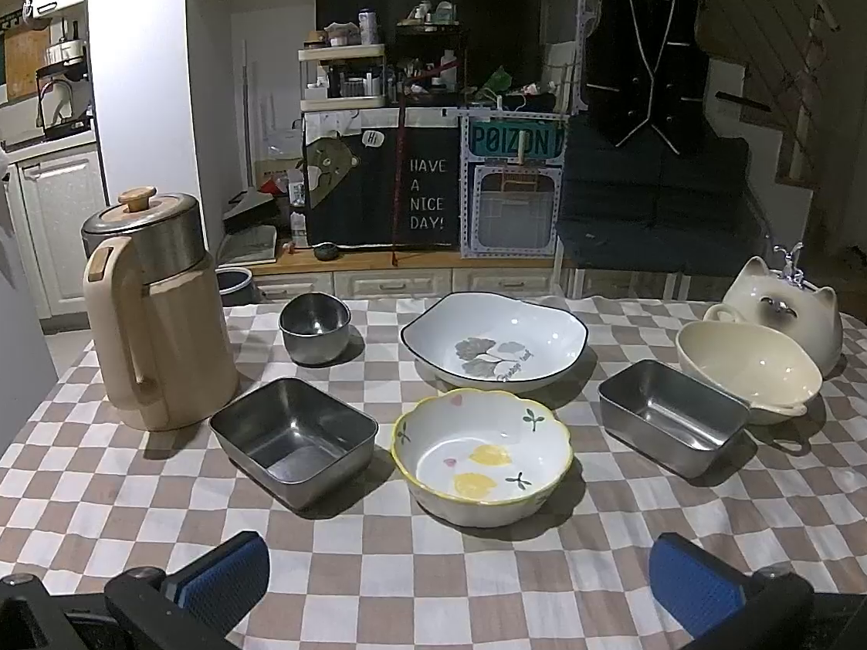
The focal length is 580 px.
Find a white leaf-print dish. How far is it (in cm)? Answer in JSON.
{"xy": [494, 342], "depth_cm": 69.4}
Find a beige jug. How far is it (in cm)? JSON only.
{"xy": [160, 321], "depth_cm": 47.6}
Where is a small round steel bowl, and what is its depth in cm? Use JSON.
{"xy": [314, 327], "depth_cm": 68.2}
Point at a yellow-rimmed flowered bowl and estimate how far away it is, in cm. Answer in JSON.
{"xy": [483, 455], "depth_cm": 51.2}
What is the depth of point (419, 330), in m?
0.66
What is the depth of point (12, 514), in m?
0.42
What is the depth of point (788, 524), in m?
0.43
